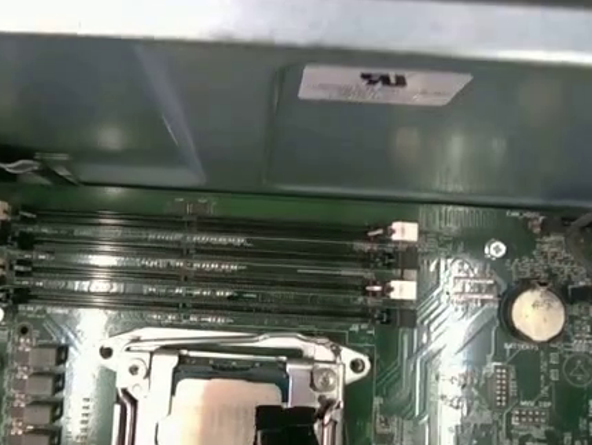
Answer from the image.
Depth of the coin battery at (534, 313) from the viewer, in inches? Approx. 8.3 in.
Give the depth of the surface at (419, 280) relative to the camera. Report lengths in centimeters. Approx. 21.3 cm.
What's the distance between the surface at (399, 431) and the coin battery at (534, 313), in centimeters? Approx. 6.7 cm.
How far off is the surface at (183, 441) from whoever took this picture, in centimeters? Approx. 19.2 cm.
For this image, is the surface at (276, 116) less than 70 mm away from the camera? Nope.
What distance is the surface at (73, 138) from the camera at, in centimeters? Approx. 15.7 cm.
